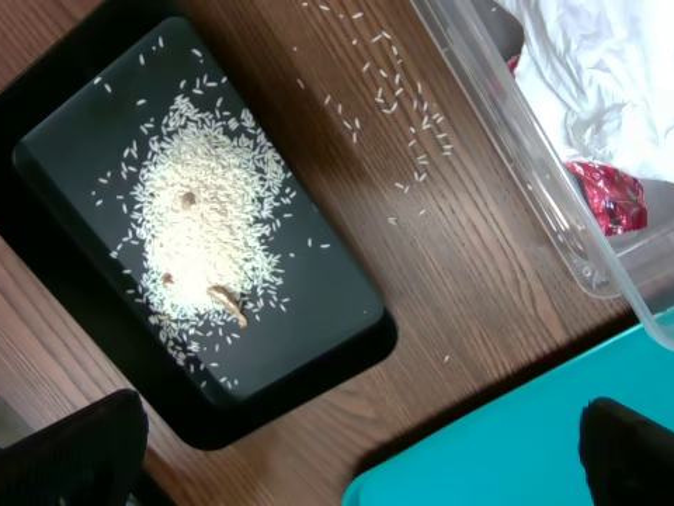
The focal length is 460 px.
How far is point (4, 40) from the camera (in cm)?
29.6
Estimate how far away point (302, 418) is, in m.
0.37
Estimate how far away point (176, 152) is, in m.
0.31
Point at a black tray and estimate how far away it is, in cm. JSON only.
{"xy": [334, 302], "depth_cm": 33.8}
